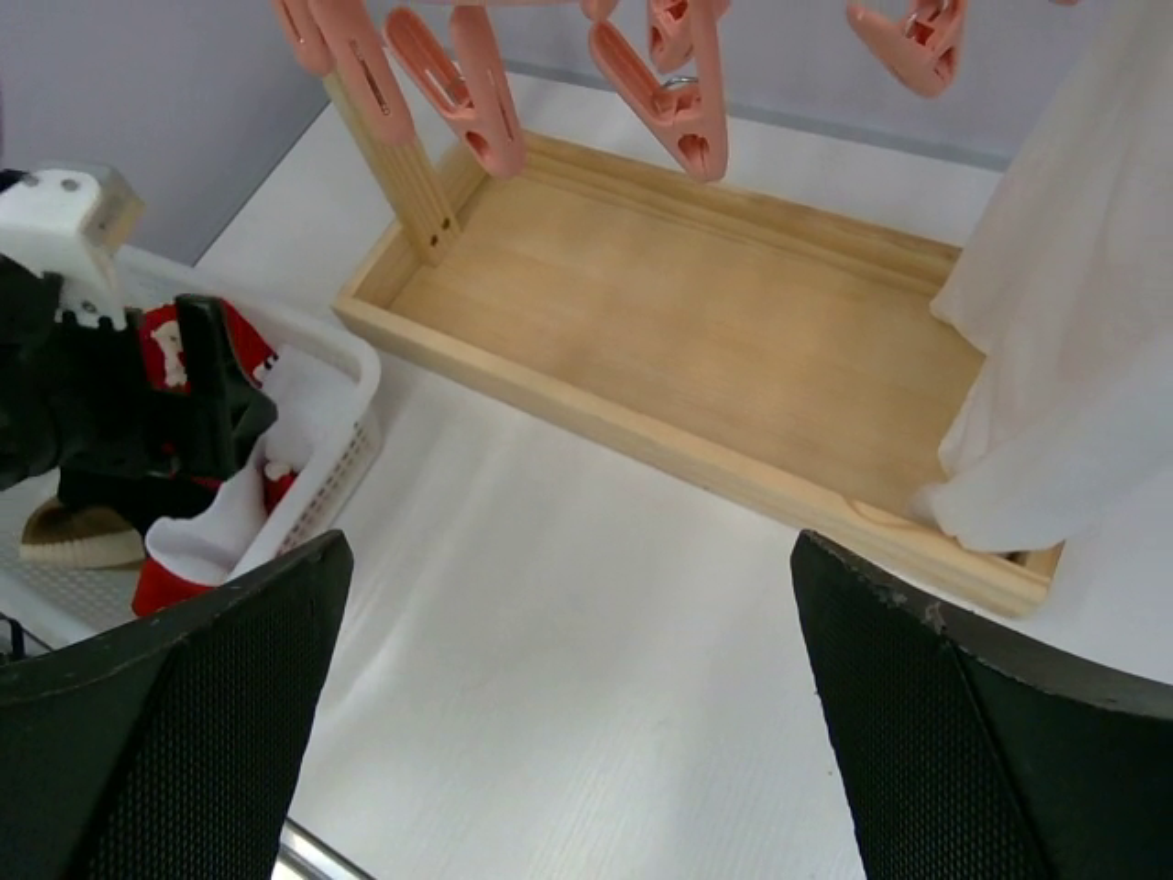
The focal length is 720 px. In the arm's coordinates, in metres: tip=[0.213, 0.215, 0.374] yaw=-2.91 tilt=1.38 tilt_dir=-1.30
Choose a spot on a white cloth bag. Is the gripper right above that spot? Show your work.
White cloth bag: pixel (1060, 283)
Where the gripper would land: (673, 745)
Gap right in the picture: about 0.230 m
Gap up in the picture: about 0.209 m
Picture right, in the arm's axes = (cos(yaw), sin(yaw)) = (cos(-2.91), sin(-2.91)) = (-0.973, -0.230)
Picture up, in the arm's axes = (-sin(yaw), cos(yaw)) = (0.230, -0.973)
Move = gap right * picture right + gap up * picture up = 0.230 * (-0.973, -0.230) + 0.209 * (0.230, -0.973) = (-0.176, -0.256) m
Target = tip + move = (0.213, 0.215) + (-0.176, -0.256) = (0.037, -0.041) m
Distance to move = sqrt((-0.176)^2 + (-0.256)^2) = 0.311 m
Lined up (within 0.02 m)? 0.311 >= 0.02, so no
